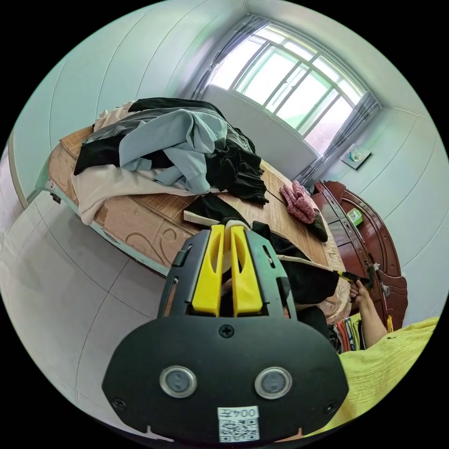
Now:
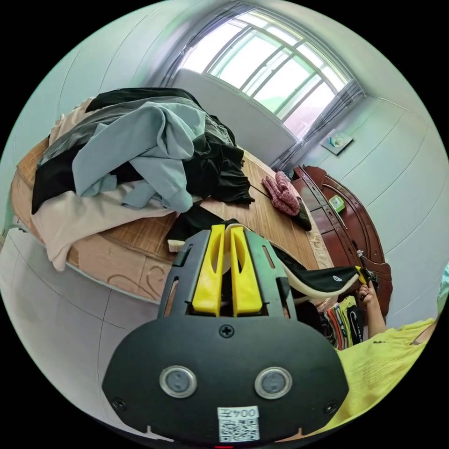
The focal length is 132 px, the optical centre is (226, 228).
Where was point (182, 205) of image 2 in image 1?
[201, 187]
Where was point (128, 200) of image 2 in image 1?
[158, 177]
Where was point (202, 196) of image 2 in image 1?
[219, 188]
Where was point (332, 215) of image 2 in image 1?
[349, 228]
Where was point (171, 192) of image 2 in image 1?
[193, 175]
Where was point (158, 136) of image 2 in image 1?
[187, 134]
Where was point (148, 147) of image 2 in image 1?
[179, 141]
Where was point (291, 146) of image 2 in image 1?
[312, 162]
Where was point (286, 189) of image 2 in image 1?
[301, 196]
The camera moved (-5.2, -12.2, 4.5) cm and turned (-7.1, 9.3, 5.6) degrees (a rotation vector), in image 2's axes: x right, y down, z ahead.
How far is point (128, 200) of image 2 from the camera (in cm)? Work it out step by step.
In image 1: (158, 177)
Lens distortion: too large to triangulate
Estimated depth ≈ 29.8 cm
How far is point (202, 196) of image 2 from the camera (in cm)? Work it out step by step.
In image 1: (219, 188)
Lens distortion: small
Without the rotation = (219, 188) rotated by (7.1, -9.3, -5.6) degrees = (191, 170)
Disparity in y = 170 - 196 = -26 px
Pixels from centre = 170 - 228 = -58 px
Depth = (focal length * move down - pixels from centre * move ahead) / disparity = (132 * (-12.2) - (-58) * 4.5) / (-26) = (-1610.4 - (-261)) / (-26) = -1349.4 / (-26) = 51.9 cm
